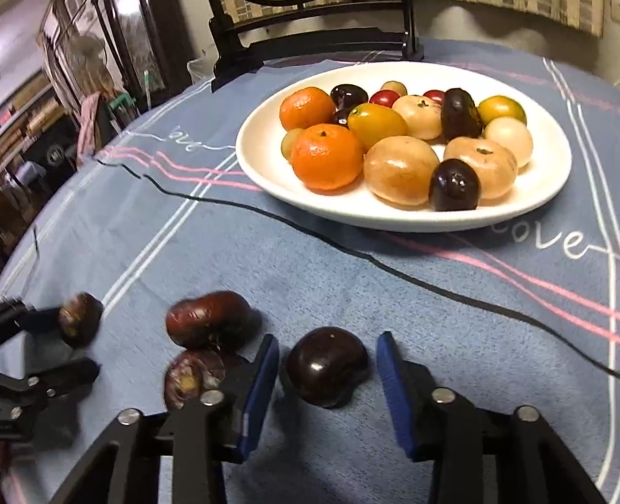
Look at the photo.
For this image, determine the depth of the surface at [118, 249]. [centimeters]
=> 21.7 cm
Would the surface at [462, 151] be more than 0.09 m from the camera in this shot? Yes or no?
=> Yes
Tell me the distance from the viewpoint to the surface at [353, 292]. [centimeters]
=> 14.0 cm
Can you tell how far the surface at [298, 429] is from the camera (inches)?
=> 4.1 in
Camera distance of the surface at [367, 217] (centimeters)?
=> 12.6 cm
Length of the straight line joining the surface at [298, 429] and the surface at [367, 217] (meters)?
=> 0.095 m
